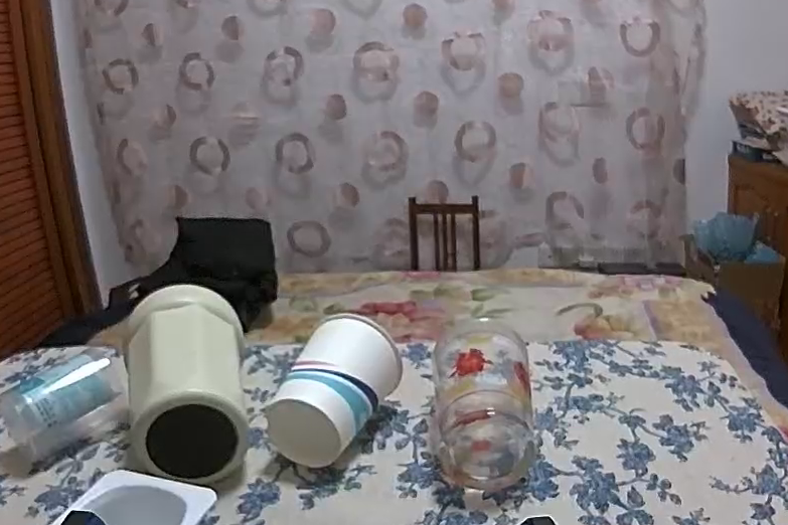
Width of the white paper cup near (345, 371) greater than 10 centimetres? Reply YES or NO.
NO
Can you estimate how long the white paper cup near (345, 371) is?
I'd guess 10.3 centimetres.
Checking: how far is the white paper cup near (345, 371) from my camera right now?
About 36.8 centimetres.
